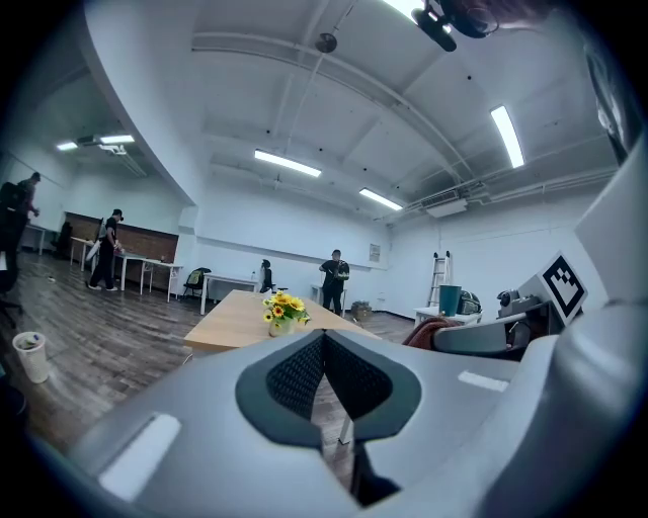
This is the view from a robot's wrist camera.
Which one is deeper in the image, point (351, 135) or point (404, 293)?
point (404, 293)

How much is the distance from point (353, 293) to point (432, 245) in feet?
8.7 feet

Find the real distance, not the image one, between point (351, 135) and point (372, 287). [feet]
13.6 feet

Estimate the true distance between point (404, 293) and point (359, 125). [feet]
14.1 feet

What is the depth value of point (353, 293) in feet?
14.5 feet

